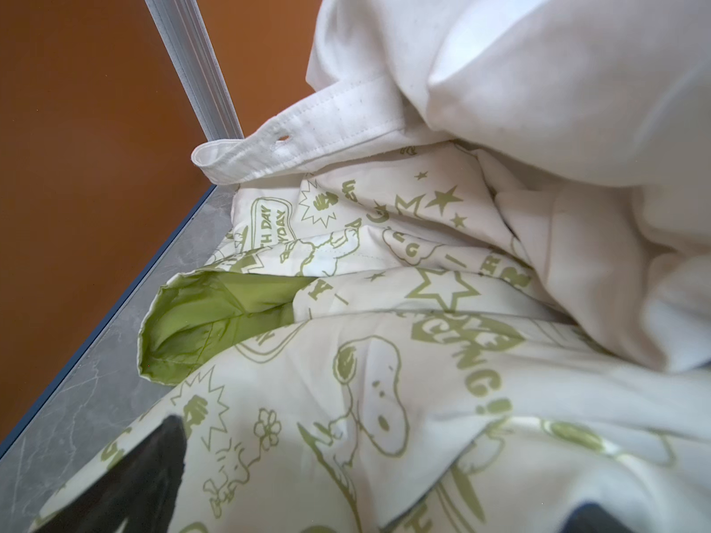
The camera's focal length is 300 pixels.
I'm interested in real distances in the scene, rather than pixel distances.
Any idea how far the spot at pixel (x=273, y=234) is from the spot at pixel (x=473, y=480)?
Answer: The distance is about 19.4 cm.
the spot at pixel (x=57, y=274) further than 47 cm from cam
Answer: No.
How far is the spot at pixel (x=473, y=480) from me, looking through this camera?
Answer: Estimated at 7.0 cm.
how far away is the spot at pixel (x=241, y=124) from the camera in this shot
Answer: The depth is 45.7 cm.
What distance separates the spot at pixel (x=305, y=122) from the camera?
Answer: The depth is 16.5 cm.
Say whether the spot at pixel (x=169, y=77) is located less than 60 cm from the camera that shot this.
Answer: Yes.
